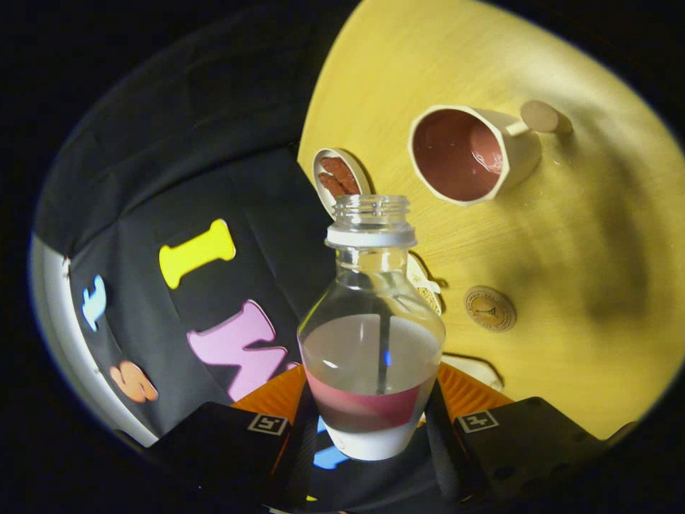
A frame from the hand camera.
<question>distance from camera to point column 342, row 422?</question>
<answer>8.4 cm or so.</answer>
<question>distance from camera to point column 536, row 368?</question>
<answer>25.4 cm or so.</answer>
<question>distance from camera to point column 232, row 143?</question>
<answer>72.8 cm or so.</answer>
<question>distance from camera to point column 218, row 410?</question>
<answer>6.6 cm or so.</answer>
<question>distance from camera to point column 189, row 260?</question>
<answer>67.5 cm or so.</answer>
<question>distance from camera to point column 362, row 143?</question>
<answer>37.9 cm or so.</answer>
